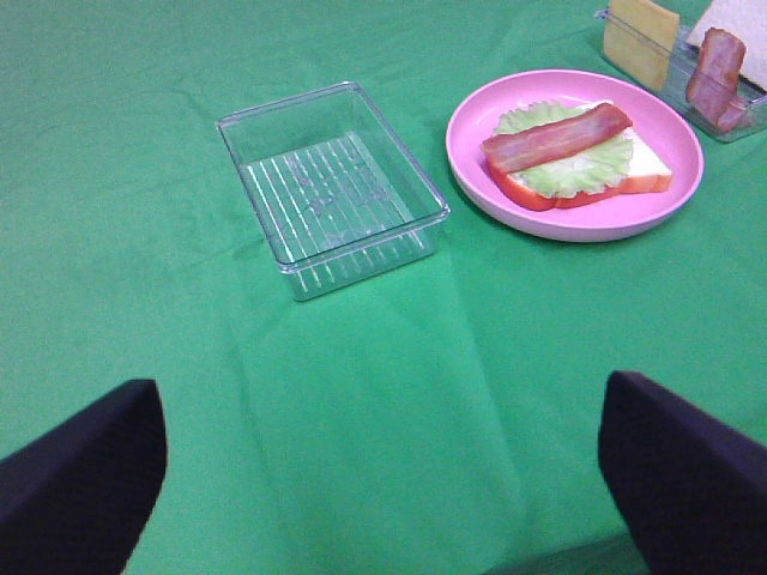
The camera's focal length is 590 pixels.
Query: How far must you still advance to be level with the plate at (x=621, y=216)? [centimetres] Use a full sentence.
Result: The approach-axis offset between the TCP and the plate is 35.8 centimeters.
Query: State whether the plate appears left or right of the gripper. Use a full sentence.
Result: The plate is positioned to the gripper's right.
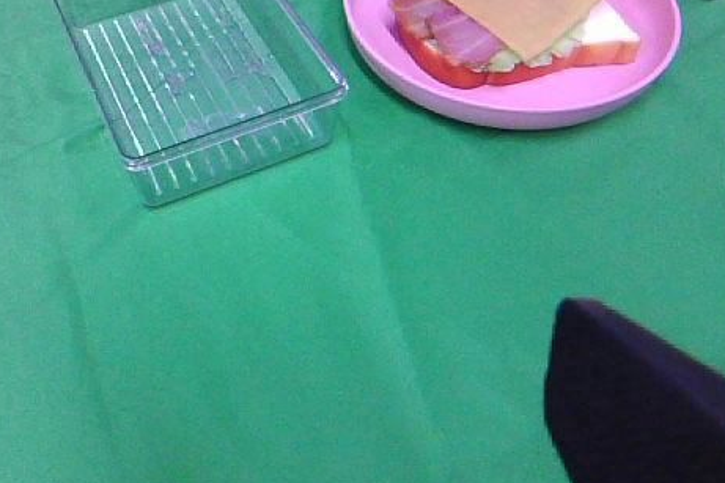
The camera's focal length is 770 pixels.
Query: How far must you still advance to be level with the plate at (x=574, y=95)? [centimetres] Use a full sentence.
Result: The approach-axis offset between the TCP and the plate is 35.7 centimeters.
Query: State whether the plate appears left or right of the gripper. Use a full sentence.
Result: The plate is positioned to the gripper's right.
